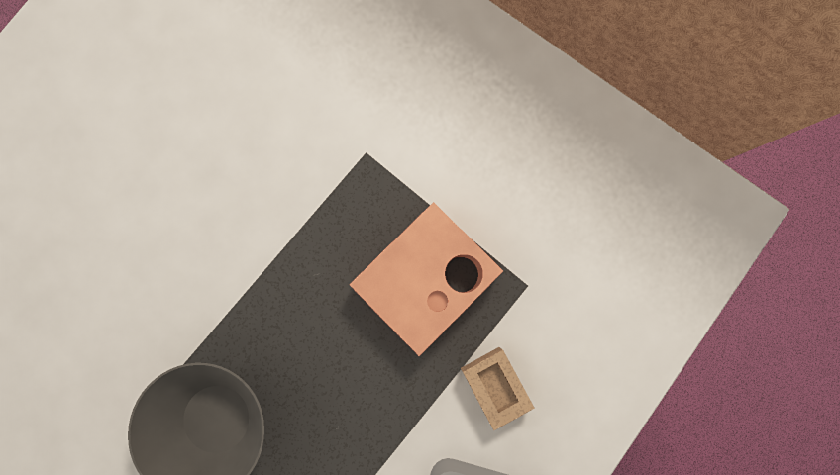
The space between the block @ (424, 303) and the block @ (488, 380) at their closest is 48 mm.
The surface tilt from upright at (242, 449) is 33 degrees.
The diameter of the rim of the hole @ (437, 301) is 23 mm.
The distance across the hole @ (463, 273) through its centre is 42 mm.
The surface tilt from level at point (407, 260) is 0 degrees.
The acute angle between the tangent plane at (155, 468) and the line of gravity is 27 degrees.
